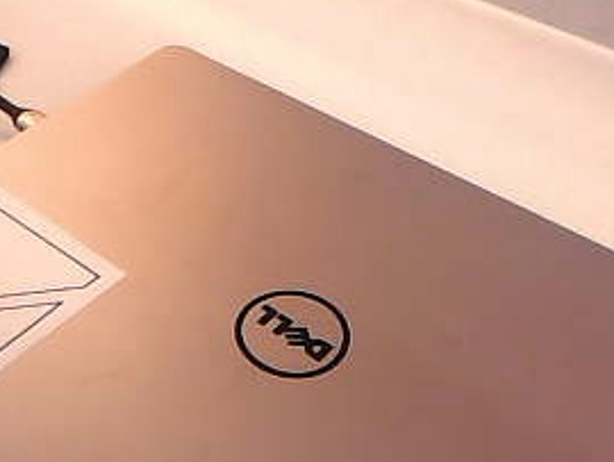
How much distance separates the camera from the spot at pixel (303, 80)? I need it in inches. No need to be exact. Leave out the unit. 21
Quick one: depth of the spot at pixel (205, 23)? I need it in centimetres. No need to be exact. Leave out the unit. 56
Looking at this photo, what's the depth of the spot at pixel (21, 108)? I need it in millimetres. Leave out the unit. 471
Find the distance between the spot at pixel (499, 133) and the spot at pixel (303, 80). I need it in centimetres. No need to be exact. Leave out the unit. 10
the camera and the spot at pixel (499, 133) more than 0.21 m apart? Yes
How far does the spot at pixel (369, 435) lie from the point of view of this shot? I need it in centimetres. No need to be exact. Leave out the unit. 34
